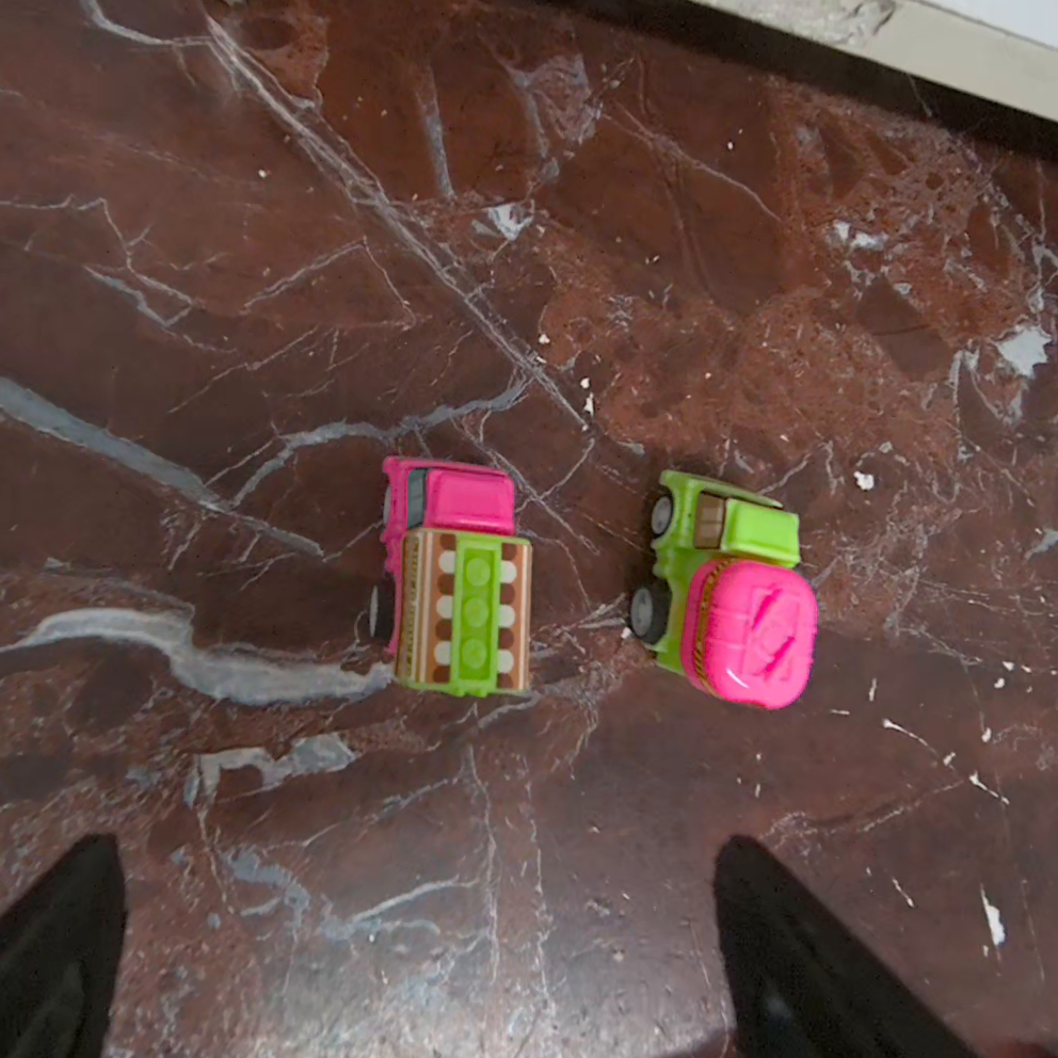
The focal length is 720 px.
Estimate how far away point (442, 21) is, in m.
0.204
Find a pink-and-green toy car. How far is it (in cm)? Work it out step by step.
Location: (725, 606)
Edges: (708, 693), (752, 493)
Apparent size = √((752 − 708)² + (693 − 493)²) = 205 px
Actual size ≈ 4.3 cm
Depth = focal length × actual size / apparent size = 720 × 4.3 / 205 = 15.1 cm
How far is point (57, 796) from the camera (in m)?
0.151
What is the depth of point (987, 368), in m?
0.224
